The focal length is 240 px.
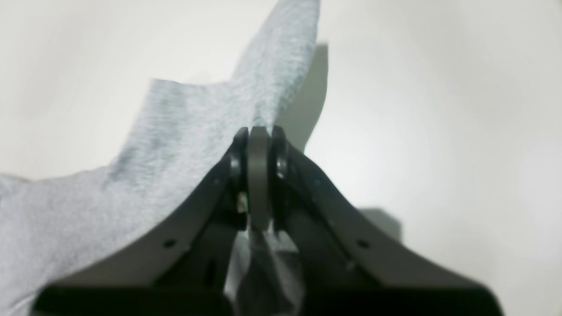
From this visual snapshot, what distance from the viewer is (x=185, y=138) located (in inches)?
6.76

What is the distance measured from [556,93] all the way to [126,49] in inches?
12.07

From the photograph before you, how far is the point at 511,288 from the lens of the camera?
0.122m

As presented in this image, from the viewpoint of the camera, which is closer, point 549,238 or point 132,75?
point 549,238

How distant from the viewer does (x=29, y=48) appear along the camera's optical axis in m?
0.254

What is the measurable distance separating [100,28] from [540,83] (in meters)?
0.341

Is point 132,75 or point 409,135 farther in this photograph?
point 132,75

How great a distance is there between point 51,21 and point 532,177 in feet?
1.400

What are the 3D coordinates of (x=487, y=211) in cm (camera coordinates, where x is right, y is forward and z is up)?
(11.1, 12.9, -2.9)

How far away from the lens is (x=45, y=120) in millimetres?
228

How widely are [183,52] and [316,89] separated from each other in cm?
11.6

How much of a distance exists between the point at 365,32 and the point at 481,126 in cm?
9.1

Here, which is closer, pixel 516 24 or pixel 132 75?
pixel 516 24

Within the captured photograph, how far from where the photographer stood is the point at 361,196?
5.77 inches

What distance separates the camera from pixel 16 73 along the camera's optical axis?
0.828 feet

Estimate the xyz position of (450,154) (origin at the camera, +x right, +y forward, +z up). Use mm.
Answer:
(97, 138, 2)

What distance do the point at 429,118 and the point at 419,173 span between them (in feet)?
0.108

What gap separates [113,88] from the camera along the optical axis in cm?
21.2

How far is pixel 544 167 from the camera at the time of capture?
0.412 ft

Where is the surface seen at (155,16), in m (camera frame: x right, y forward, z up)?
(-0.111, 0.214, 0.126)

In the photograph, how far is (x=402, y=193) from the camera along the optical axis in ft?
0.463
